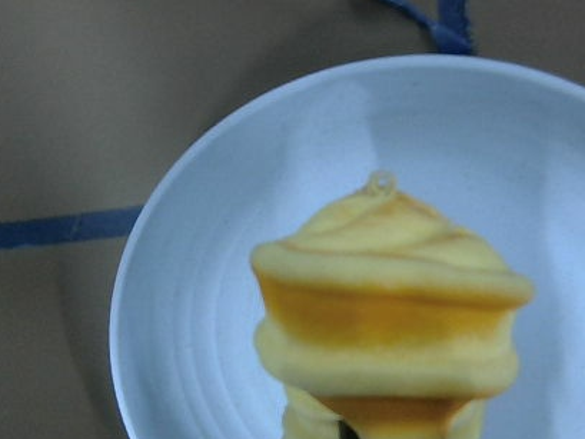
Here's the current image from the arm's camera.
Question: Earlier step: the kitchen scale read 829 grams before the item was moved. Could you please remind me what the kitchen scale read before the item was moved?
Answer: 829 grams

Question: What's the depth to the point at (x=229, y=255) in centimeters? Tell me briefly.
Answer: Approximately 22.3 cm.

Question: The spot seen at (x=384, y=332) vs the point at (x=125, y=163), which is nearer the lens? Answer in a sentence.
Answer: The spot seen at (x=384, y=332) is closer to the camera.

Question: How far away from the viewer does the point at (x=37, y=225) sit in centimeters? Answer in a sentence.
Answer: The depth is 24.6 cm.

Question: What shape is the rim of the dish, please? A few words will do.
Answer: Round, like a circle

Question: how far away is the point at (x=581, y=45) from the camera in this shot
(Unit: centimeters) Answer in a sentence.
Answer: The point at (x=581, y=45) sits about 19.0 cm away.

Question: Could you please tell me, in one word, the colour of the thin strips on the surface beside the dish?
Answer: Blue

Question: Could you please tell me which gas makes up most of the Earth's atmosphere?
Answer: Nitrogen gas

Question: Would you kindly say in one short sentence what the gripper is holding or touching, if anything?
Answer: The gripper's fingers can't be clearly seen, so I can't tell whether it is holding or touching anything.

